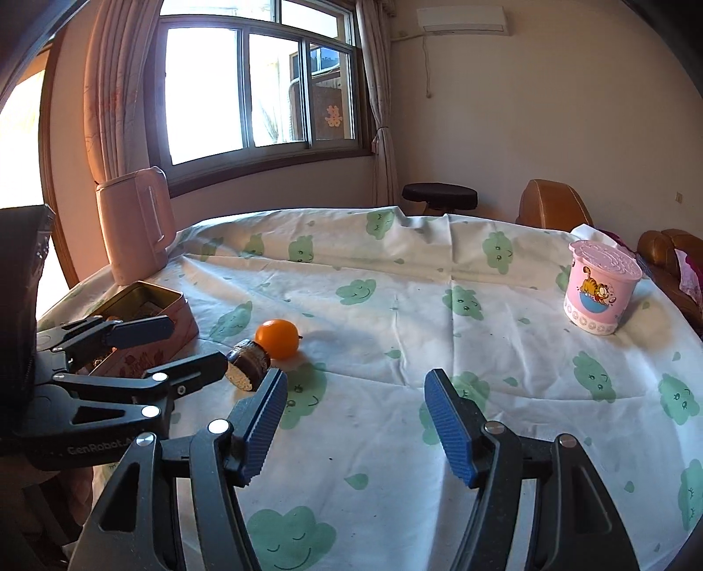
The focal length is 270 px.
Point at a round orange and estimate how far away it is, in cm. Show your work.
Location: (277, 336)
Opposite edges: (264, 322), (295, 353)
Span in the image = sqrt((295 - 264)^2 + (353 - 322)^2) = 44 px
True span ≈ 3.8 cm
Depth = focal length * true span / span in the image = 270 * 3.8 / 44 = 23.3 cm
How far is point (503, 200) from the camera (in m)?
1.947
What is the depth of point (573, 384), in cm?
17.0
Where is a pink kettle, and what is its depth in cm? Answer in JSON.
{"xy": [137, 222], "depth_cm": 37.2}
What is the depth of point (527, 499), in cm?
10.5
